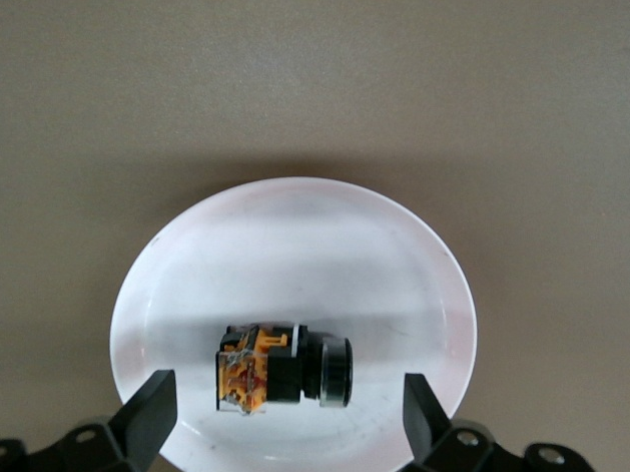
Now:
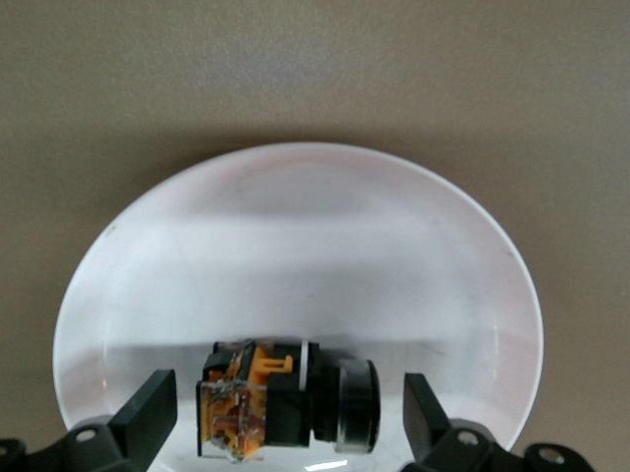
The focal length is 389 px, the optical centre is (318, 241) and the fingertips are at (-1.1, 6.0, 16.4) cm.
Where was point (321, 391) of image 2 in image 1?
[308, 360]
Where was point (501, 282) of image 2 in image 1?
[444, 277]
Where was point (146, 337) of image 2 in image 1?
[176, 321]
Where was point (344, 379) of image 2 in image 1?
[325, 351]
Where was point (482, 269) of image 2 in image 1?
[429, 266]
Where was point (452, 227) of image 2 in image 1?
[405, 236]
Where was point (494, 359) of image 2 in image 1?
[442, 338]
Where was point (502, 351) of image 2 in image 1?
[448, 331]
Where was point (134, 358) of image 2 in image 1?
[166, 337]
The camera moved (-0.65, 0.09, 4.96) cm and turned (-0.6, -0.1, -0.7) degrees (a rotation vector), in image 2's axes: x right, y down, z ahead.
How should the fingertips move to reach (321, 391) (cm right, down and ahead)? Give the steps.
Match in image 1: (308, 360)
Lens distortion: small
With the camera's turn undone = (308, 360) rotated by (0.6, 0.1, 0.7) degrees = (307, 355)
Disparity in y = 355 - 391 = -36 px
Pixels from centre = 355 - 241 = 114 px
Depth = (focal length * move down - pixels from centre * move ahead) / disparity = (389 * 0.09 - 114 * 4.96) / (-36) = (35.01 - 565.44) / (-36) = -530.43 / (-36) = 14.7 cm
Right of the camera = (x - centre x) * depth / focal length = (321 - 318) * 14.7 / 389 = 0.1 cm
Down from the camera = (y - centre y) * depth / focal length = (391 - 241) * 14.7 / 389 = 5.7 cm
Offset = (right, down, depth) - fingertips = (0.1, 5.7, 14.7) - (-1.1, 6.0, 16.4) = (1.2, -0.3, -1.7) cm
Is that point where the fingertips would close? yes
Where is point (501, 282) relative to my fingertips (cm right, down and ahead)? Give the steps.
Match in image 1: (444, 277)
Lens distortion: small
With the camera's turn undone = (444, 277) rotated by (0.6, 0.1, 0.7) degrees = (444, 274)
Disparity in x = 444 - 501 = -57 px
Pixels from centre = 444 - 318 = 126 px
Depth = (focal length * move right - pixels from centre * move ahead) / disparity = (389 * (-0.65) - 126 * 4.96) / (-57) = (-252.85 - 624.96) / (-57) = -877.81 / (-57) = 15.4 cm
Right of the camera = (x - centre x) * depth / focal length = (501 - 318) * 15.4 / 389 = 7.2 cm
Down from the camera = (y - centre y) * depth / focal length = (282 - 241) * 15.4 / 389 = 1.6 cm
Offset = (right, down, depth) - fingertips = (7.2, 1.6, 15.4) - (-1.1, 6.0, 16.4) = (8.3, -4.4, -1.0) cm
Is that point where the fingertips would close? no
